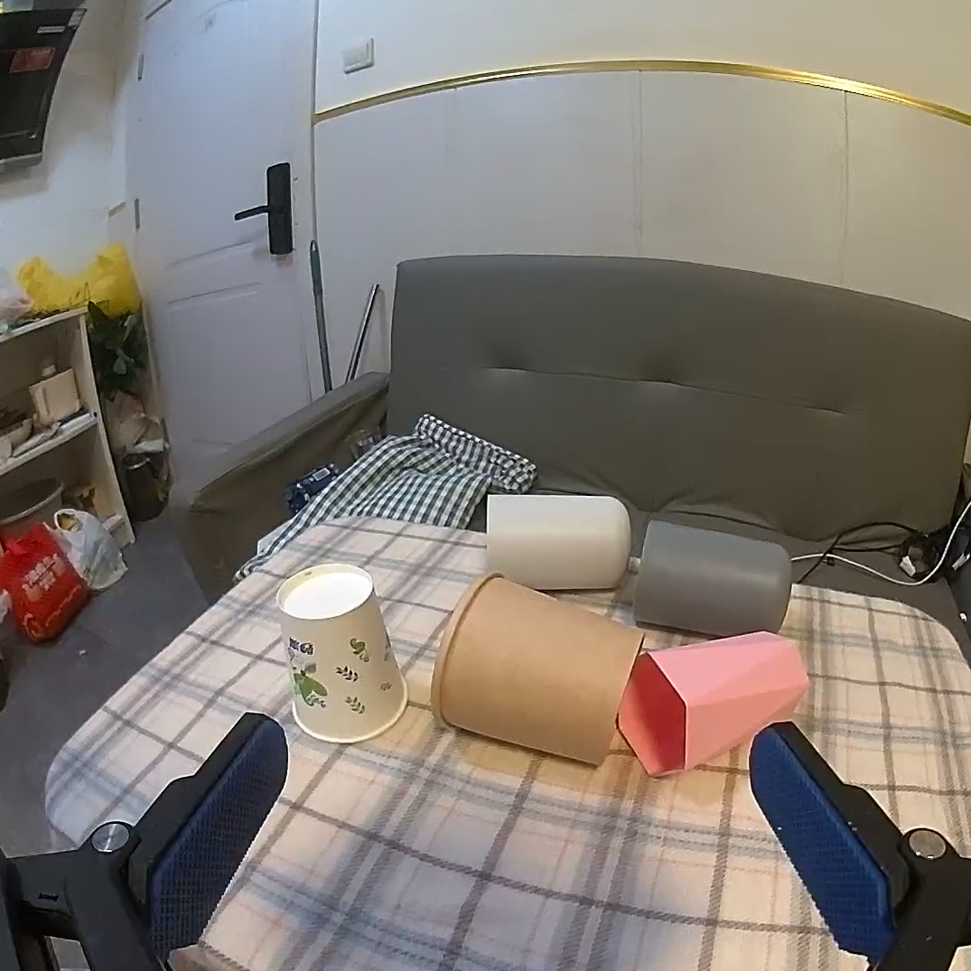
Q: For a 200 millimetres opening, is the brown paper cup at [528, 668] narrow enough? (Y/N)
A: Y
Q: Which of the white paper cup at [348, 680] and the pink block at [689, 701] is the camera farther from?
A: the white paper cup
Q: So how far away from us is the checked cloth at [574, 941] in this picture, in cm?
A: Its depth is about 19.6 centimetres.
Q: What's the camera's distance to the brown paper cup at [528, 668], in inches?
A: Somewhere near 10.0 inches.
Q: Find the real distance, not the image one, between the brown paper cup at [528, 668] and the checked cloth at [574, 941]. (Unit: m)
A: 0.128 metres
